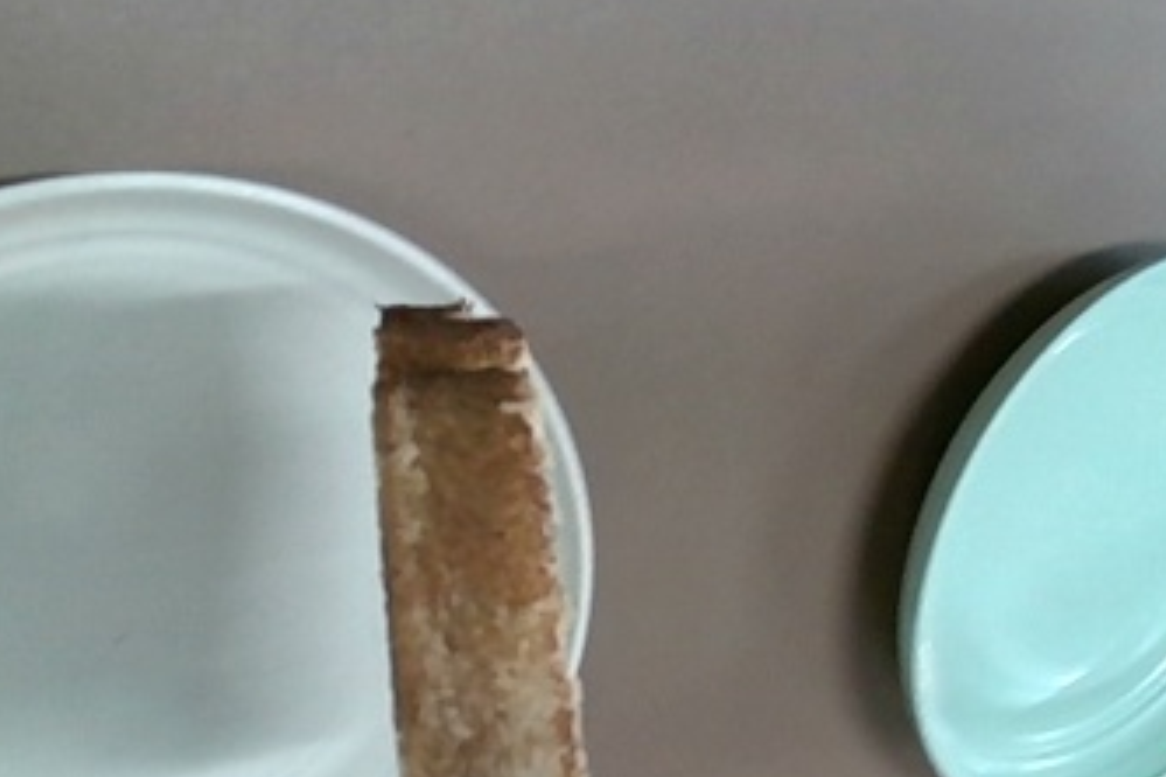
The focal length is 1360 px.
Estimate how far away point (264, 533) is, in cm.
30.2
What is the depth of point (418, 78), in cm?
29.1
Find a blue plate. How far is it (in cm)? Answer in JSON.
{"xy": [1139, 509], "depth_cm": 45.7}
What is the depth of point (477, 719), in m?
0.12
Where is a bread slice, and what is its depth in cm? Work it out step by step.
Pixel: (477, 607)
Edge pixels: (393, 695), (571, 680)
Size in the image = √((571 − 393)² + (695 − 680)²) = 179 px
Real size ≈ 1.6 cm
Distance from the camera = focal length × real size / size in the image = 1360 × 1.6 / 179 = 12.2 cm
